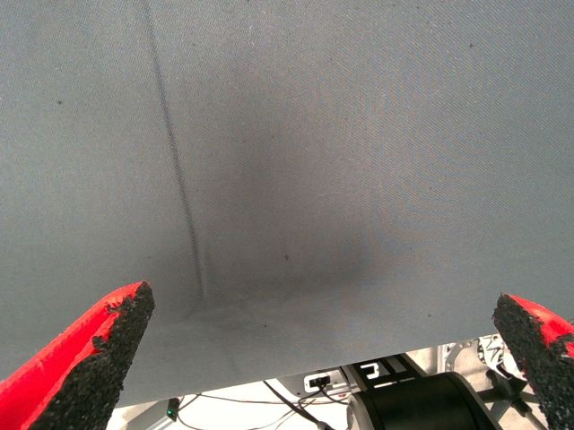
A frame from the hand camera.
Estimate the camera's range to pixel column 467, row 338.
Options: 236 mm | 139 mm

236 mm

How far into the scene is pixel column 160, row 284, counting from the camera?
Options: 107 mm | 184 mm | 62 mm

184 mm

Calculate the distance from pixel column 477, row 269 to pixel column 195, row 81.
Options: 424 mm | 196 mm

196 mm

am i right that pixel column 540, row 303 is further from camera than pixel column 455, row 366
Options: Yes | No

No

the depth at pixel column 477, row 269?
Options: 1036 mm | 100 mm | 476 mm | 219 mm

219 mm

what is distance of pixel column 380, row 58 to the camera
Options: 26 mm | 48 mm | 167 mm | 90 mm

167 mm

